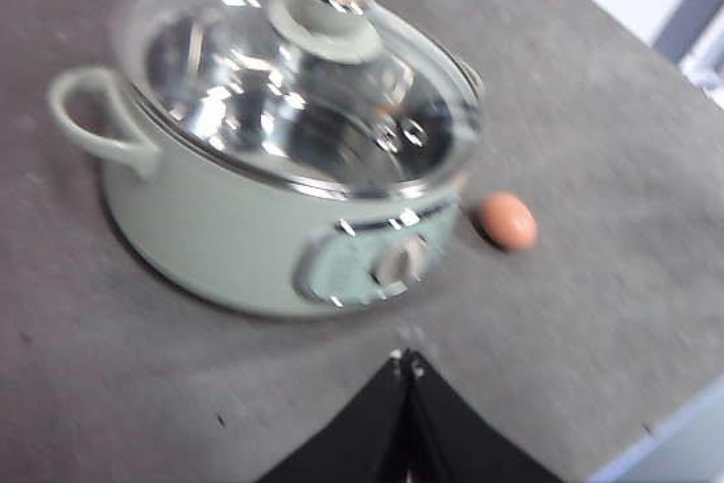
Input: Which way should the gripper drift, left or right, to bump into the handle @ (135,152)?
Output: Left.
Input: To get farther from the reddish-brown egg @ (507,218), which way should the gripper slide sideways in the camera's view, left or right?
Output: Left.
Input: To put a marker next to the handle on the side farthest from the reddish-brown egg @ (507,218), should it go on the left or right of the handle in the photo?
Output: Left.
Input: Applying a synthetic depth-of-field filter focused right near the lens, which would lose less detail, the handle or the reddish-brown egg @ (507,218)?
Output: The handle.
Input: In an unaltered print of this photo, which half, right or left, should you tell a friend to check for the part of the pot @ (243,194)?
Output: Left.
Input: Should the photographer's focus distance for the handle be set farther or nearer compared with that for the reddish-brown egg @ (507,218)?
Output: Nearer.
